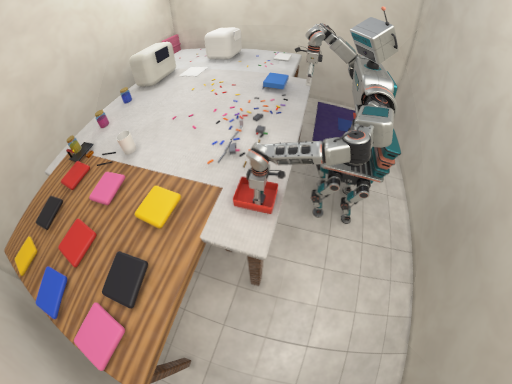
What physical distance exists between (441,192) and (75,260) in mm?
2466

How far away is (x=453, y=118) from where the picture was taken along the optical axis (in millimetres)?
1147

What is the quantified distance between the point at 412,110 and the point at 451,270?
1.875m

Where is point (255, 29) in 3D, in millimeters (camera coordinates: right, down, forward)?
(-7, -2273, 2380)

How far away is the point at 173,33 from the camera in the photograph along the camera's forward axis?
2.609 metres

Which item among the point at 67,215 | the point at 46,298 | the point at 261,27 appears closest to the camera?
the point at 46,298

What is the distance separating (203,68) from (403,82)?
2.618m

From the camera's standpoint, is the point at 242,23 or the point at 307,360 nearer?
the point at 307,360

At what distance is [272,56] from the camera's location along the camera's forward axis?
7.426 ft

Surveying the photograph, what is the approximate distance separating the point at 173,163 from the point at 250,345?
49.93 inches

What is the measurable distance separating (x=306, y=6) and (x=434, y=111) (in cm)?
197.9

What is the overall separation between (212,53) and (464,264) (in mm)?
3059

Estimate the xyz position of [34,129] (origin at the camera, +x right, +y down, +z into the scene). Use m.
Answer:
(-2.077, -0.586, 1.154)

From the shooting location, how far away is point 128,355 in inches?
21.59

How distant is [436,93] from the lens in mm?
1391

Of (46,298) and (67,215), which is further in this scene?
(67,215)

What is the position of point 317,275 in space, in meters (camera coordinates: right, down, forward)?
(0.462, 0.627, 1.473)

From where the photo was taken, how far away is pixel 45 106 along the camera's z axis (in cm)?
120.1

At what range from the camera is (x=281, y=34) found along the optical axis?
2355mm

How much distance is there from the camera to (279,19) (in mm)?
2181

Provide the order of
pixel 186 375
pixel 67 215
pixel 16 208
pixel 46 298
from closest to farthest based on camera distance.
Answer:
1. pixel 46 298
2. pixel 67 215
3. pixel 186 375
4. pixel 16 208

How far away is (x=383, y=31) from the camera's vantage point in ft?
2.122

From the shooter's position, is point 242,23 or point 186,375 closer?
point 186,375
